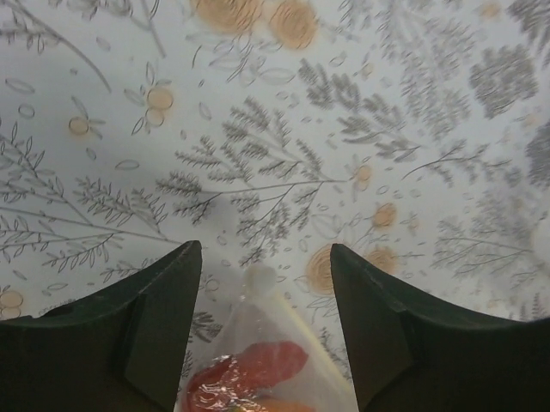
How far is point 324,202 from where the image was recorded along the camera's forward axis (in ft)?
0.74

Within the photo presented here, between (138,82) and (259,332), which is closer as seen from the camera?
(138,82)

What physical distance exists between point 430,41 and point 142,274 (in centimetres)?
23.6

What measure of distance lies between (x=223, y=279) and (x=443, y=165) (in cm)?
18.5

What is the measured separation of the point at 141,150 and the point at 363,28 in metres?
0.15

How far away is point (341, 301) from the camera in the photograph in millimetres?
126

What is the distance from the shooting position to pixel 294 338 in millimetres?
242

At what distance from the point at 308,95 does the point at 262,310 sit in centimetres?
14.3

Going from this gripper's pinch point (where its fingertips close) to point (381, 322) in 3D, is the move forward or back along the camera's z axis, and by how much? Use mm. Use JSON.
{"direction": "back", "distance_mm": 66}

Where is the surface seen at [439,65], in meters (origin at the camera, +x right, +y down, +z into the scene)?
(0.120, -0.101, 0.234)

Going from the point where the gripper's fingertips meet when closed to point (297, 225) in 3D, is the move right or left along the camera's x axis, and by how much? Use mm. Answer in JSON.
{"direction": "right", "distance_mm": 21}

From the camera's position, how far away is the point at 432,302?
0.08 metres

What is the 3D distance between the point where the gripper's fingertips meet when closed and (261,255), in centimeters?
7.1

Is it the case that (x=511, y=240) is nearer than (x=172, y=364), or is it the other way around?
(x=172, y=364)

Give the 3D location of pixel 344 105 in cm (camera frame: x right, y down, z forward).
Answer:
(4.9, -6.7, 21.6)

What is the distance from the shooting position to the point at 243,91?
192 mm

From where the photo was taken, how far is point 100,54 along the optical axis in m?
0.16

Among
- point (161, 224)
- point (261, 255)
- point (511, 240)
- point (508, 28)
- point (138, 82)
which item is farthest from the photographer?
point (511, 240)

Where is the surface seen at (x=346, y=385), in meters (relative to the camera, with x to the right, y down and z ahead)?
(0.064, 0.144, 0.272)

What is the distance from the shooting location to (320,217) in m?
0.23

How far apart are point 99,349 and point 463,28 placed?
286mm

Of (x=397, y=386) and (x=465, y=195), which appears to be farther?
(x=465, y=195)

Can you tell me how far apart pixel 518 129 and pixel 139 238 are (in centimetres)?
30.4

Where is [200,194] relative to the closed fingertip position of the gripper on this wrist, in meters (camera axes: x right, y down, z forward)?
(-0.038, -0.027, 0.047)

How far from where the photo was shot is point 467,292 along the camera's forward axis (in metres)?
0.30

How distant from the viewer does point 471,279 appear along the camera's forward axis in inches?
11.67

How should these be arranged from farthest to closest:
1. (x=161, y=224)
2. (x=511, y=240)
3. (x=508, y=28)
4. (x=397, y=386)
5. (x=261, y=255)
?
(x=511, y=240), (x=508, y=28), (x=261, y=255), (x=161, y=224), (x=397, y=386)
